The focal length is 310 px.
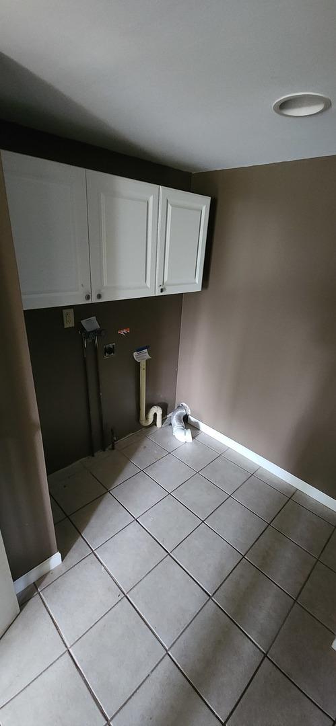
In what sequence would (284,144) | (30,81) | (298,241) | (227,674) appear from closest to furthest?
(30,81), (227,674), (284,144), (298,241)

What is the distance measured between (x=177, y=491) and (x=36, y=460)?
111 centimetres

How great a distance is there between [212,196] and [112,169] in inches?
29.7

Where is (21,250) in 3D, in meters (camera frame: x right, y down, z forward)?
(-0.63, -0.49, 1.32)

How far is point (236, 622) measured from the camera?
55.5 inches

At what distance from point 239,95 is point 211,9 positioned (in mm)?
433

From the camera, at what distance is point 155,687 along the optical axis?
119 centimetres

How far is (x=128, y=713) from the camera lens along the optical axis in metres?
1.12

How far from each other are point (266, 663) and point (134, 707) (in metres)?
0.56

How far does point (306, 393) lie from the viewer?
1.99 metres

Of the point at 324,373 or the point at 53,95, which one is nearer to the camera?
the point at 53,95

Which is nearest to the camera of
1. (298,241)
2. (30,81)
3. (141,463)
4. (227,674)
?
(30,81)

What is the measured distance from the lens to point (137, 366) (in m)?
2.43

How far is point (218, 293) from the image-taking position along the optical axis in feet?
7.61

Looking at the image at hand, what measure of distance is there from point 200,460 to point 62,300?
1602 mm

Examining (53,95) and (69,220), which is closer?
(53,95)

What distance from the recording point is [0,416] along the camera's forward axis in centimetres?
112

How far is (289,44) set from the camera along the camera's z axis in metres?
0.77

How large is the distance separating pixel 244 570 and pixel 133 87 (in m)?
2.18

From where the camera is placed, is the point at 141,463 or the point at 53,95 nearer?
the point at 53,95

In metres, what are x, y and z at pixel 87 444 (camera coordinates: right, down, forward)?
(-0.61, 0.62, 2.32)

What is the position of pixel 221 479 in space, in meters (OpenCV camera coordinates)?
(0.39, 0.85, 2.24)

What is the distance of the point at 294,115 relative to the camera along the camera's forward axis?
1.13m
